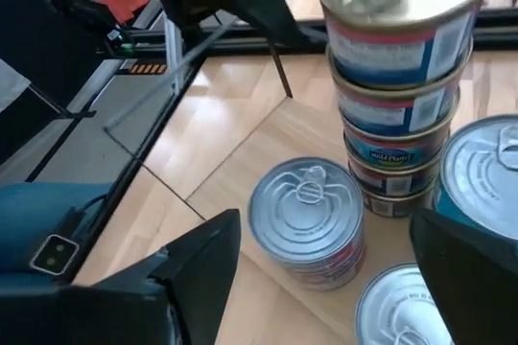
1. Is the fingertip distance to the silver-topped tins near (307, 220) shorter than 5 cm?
No
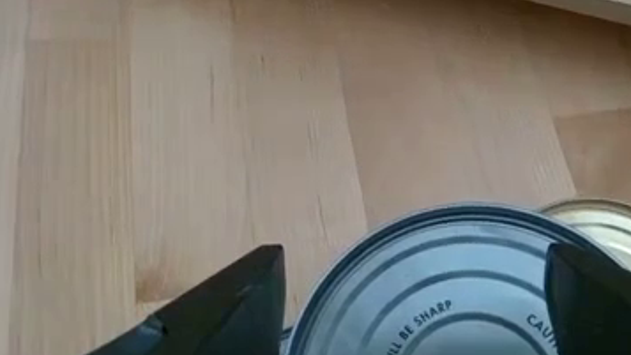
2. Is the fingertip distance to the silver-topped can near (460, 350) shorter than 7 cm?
Yes
